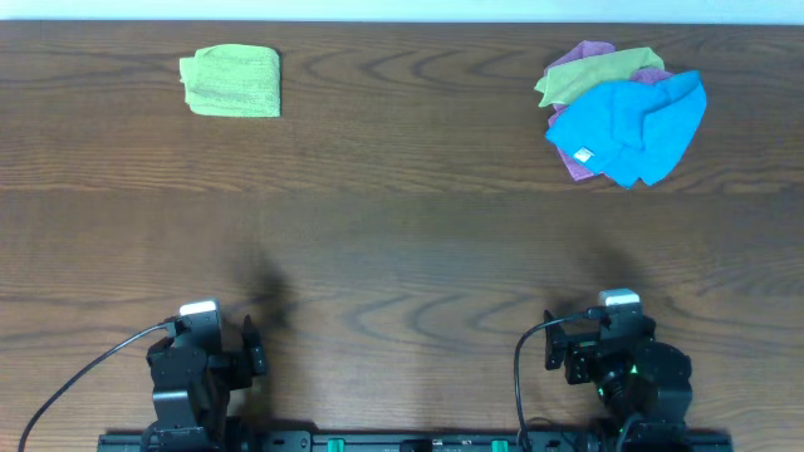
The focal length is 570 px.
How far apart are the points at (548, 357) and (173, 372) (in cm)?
45.2
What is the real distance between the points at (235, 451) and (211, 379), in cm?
12.0
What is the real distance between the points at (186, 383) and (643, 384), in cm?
47.0
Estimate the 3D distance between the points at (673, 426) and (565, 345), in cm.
15.9
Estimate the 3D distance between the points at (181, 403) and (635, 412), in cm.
48.6
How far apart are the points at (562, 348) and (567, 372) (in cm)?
3.3
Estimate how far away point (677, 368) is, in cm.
59.9
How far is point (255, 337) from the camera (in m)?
0.73
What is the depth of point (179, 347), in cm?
61.6
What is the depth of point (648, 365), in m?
0.60
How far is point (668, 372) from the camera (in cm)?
59.4
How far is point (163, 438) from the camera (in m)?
0.59
